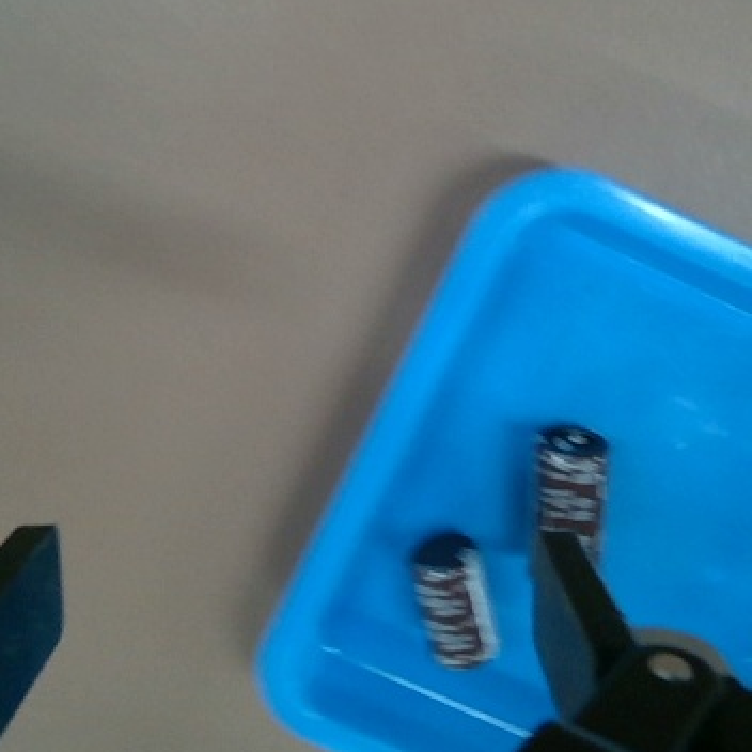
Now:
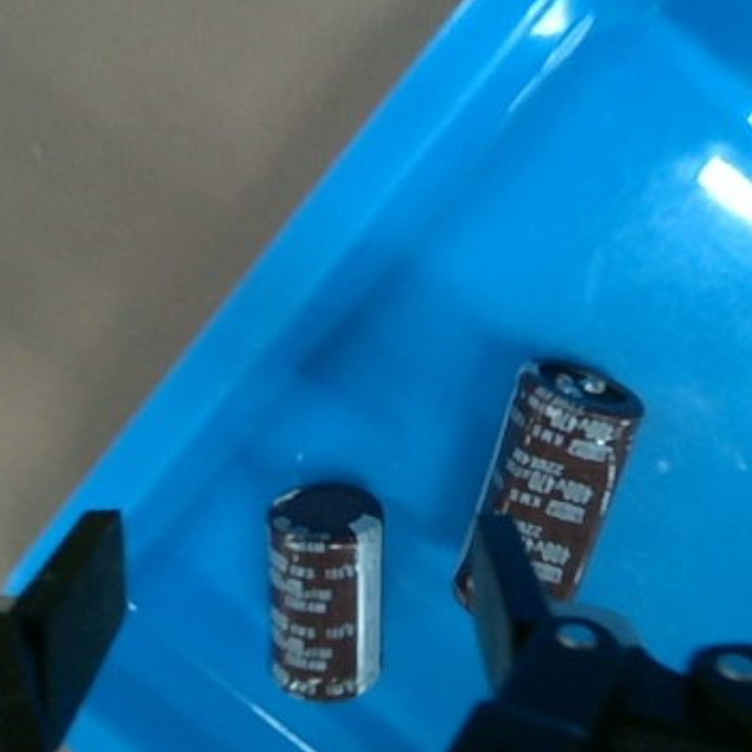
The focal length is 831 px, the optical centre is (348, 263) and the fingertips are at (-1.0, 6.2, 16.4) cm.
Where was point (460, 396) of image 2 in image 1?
[501, 460]
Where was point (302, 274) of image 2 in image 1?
[398, 420]
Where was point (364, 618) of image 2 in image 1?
[482, 612]
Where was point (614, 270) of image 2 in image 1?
[573, 368]
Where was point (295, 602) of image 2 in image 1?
[440, 611]
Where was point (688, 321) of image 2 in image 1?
[622, 384]
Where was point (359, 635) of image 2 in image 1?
[482, 623]
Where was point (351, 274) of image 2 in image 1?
[425, 412]
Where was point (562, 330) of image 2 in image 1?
[552, 408]
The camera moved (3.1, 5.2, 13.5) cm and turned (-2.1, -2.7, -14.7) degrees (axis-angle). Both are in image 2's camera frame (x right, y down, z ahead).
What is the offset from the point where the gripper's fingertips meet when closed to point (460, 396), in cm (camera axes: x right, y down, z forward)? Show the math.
Match in image 1: (501, 460)
Lens distortion: small
Corrected for the turn = (501, 460) rotated by (2.1, 2.7, 14.7) degrees = (489, 467)
Disparity in y = 467 − 396 = 71 px
Pixels from centre = 467 − 263 = 204 px
Depth = (focal length × move down − pixels from centre × move ahead) ÷ disparity = (831 × 5.2 − 204 × 13.5) ÷ 71 = (4321.2 − 2754) ÷ 71 = 1567.2 ÷ 71 = 22.1 cm
Right of the camera = (x − centre x) × depth ÷ focal length = (460 − 348) × 22.1 ÷ 831 = 3.0 cm
Down from the camera = (y − centre y) × depth ÷ focal length = (396 − 263) × 22.1 ÷ 831 = 3.5 cm
From the fingertips = (right, down, depth) − fingertips = (3.0, 3.5, 22.1) − (-1.0, 6.2, 16.4) = (4.0, -2.7, 5.7) cm
Between the fingers? no
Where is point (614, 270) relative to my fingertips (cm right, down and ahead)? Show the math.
Match in image 1: (573, 368)
Lens distortion: small
Corrected for the turn = (573, 368) rotated by (2.1, 2.7, 14.7) degrees = (583, 398)
Disparity in y = 398 − 270 = 128 px
Pixels from centre = 398 − 263 = 135 px
Depth = (focal length × move down − pixels from centre × move ahead) ÷ disparity = (831 × 5.2 − 135 × 13.5) ÷ 128 = (4321.2 − 1822.5) ÷ 128 = 2498.7 ÷ 128 = 19.5 cm
Right of the camera = (x − centre x) × depth ÷ focal length = (614 − 348) × 19.5 ÷ 831 = 6.2 cm
Down from the camera = (y − centre y) × depth ÷ focal length = (270 − 263) × 19.5 ÷ 831 = 0.2 cm
From the fingertips = (right, down, depth) − fingertips = (6.2, 0.2, 19.5) − (-1.0, 6.2, 16.4) = (7.2, -6.0, 3.1) cm
Between the fingers? no
